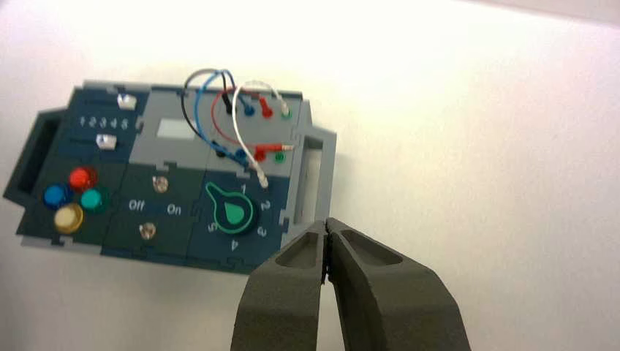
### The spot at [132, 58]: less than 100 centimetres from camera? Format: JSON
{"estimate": true}

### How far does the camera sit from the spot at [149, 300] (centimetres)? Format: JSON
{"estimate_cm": 41}

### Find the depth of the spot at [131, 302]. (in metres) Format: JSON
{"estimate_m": 0.41}

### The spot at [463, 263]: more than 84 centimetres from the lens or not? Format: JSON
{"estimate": false}

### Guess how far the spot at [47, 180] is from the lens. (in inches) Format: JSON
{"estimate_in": 15}

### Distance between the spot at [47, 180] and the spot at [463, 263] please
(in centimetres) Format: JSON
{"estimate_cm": 52}

